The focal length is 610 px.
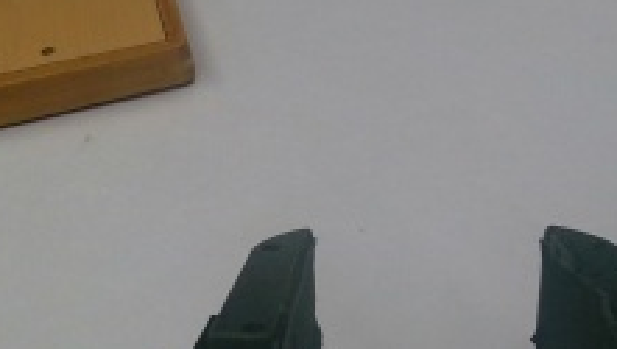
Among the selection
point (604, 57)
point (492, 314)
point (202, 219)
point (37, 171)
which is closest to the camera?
point (492, 314)

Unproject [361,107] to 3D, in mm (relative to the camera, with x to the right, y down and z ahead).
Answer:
(24, -29, 273)

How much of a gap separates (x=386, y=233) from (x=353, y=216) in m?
0.015

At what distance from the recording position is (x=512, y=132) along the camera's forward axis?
0.252m

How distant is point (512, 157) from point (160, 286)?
0.143 metres

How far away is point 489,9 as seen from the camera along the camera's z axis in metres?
0.326

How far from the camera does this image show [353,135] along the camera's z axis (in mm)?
258

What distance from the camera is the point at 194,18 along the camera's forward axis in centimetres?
33.9

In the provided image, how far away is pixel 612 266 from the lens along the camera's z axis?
80 millimetres

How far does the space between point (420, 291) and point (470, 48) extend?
5.89 inches

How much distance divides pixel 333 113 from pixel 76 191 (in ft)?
0.358

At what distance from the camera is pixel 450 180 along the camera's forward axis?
23.4cm

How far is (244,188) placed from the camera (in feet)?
0.792

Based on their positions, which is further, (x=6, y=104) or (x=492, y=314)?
(x=6, y=104)

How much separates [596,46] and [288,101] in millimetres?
155

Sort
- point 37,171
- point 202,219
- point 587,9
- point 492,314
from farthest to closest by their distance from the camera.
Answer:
point 587,9, point 37,171, point 202,219, point 492,314

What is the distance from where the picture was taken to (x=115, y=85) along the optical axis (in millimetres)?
284

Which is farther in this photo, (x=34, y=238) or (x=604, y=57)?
(x=604, y=57)

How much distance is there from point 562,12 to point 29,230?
274 millimetres

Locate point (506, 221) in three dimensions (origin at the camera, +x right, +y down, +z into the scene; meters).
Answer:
(0.073, 0.017, 0.216)

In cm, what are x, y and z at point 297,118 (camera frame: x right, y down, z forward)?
(-0.4, -2.4, 27.0)

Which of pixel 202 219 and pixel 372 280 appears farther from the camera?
pixel 202 219

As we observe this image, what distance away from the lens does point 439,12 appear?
32.8 cm
